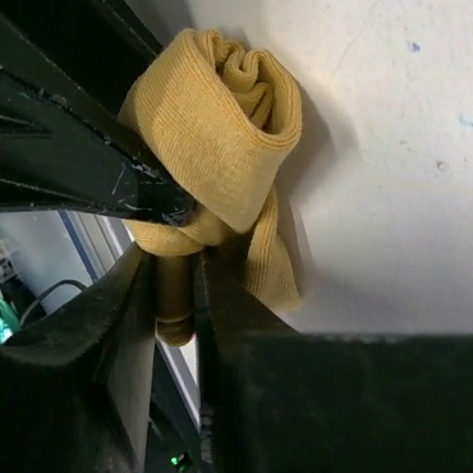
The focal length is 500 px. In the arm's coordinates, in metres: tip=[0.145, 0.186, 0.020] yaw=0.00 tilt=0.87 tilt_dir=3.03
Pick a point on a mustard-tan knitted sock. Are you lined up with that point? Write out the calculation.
Mustard-tan knitted sock: at (214, 106)
Where the gripper would land, going straight down: (210, 220)
Offset right in the image ≈ 0.020 m
Offset up in the image ≈ 0.063 m
Image right, in the arm's axes = (cos(yaw), sin(yaw)) = (cos(0.00), sin(0.00)) = (1.000, 0.000)
Image up, in the arm's axes = (-sin(yaw), cos(yaw)) = (0.000, 1.000)
Move = offset right × image right + offset up × image up = 0.020 × (1.000, 0.000) + 0.063 × (0.000, 1.000) = (0.020, 0.063) m
Goal = tip + move = (0.145, 0.186) + (0.020, 0.063) = (0.165, 0.249) m
Distance to move = √(0.020² + 0.063²) = 0.066 m
Lined up (within 0.02 m)? 0.066 ≥ 0.02, so no
